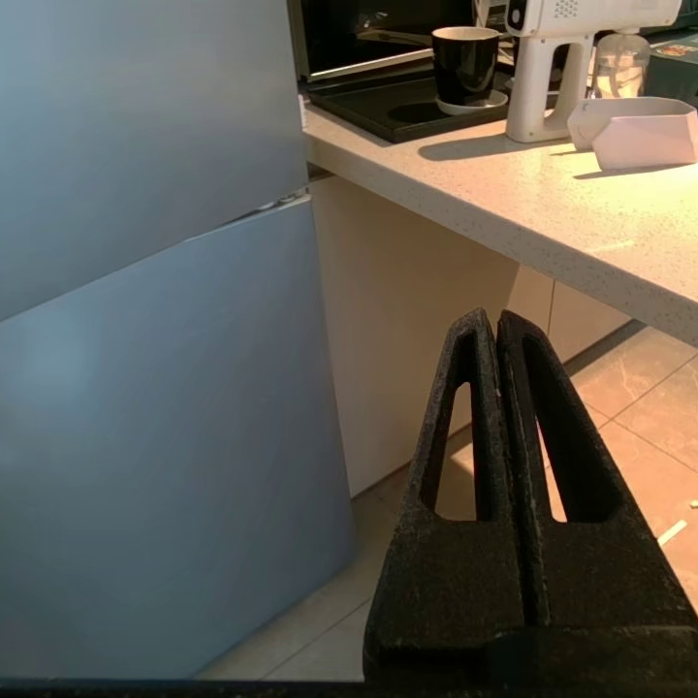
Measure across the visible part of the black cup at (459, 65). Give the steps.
Real span ≈ 8.2 cm
Opposite edges: (434, 65), (494, 65)
Span in the image = 494 − 434 = 60 px
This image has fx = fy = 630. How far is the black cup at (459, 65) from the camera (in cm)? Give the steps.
Distance = focal length × real span ÷ span in the image = 630 × 8.2 ÷ 60 = 86.1 cm
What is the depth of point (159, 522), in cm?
88.0
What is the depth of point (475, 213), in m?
0.66
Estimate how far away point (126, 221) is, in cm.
67.1
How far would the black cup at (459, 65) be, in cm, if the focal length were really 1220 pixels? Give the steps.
Distance = focal length × real span ÷ span in the image = 1220 × 8.2 ÷ 60 = 166.7 cm
